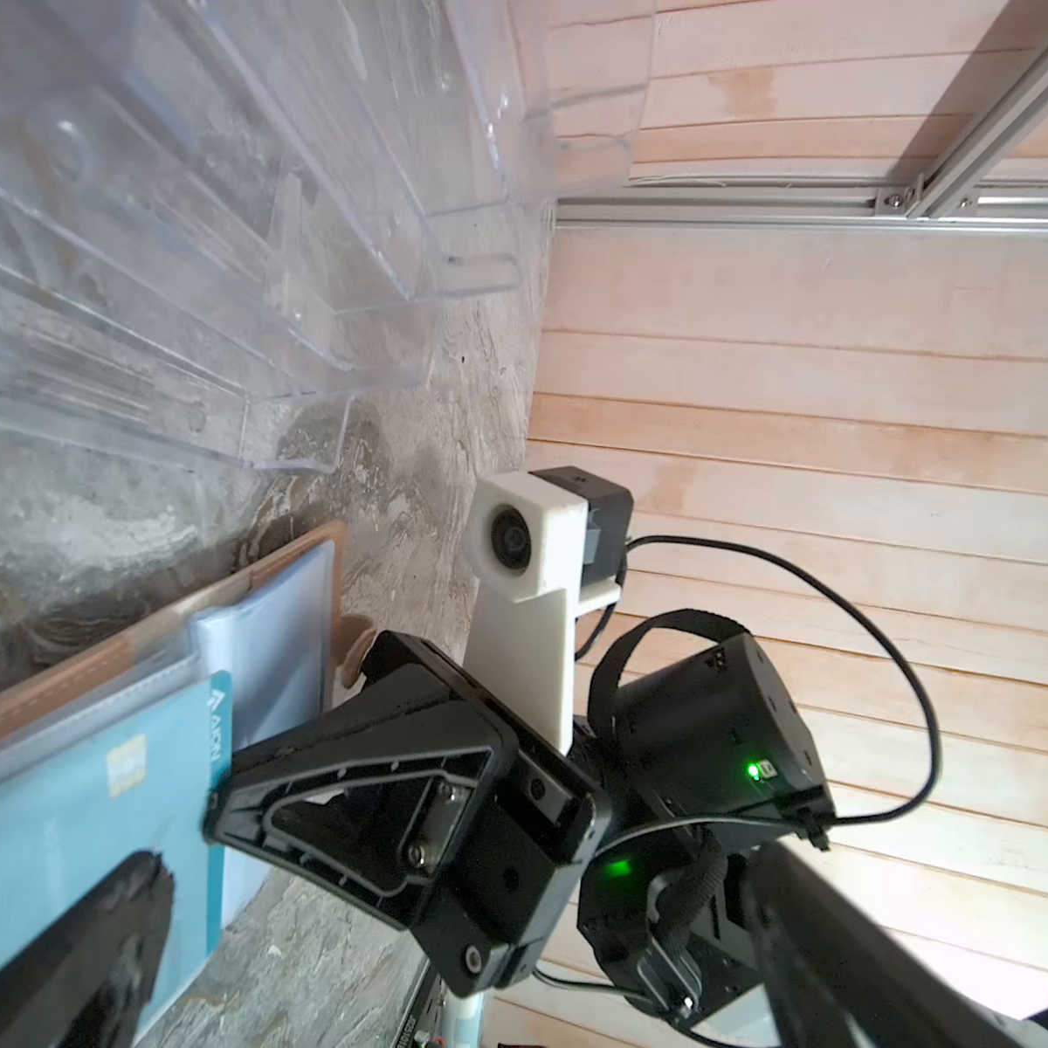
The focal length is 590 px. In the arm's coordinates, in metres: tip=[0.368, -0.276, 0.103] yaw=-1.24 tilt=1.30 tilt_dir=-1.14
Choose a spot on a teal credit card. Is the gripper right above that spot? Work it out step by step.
Teal credit card: pixel (112, 798)
Spot straight below the gripper: (76, 774)
Gap right in the image ≈ 0.006 m
Gap up in the image ≈ -0.010 m
Image right, in the arm's axes = (cos(yaw), sin(yaw)) = (cos(-1.24), sin(-1.24)) = (0.325, -0.946)
Image up, in the arm's axes = (-sin(yaw), cos(yaw)) = (0.946, 0.325)
Move = gap right × image right + gap up × image up = 0.006 × (0.325, -0.946) + (-0.010) × (0.946, 0.325) = (-0.008, -0.009) m
New position = tip + move = (0.368, -0.276) + (-0.008, -0.009) = (0.360, -0.285) m
Length of the move = √((-0.008)² + (-0.009)²) = 0.012 m
Lined up (within 0.02 m)? 0.012 < 0.02, so yes
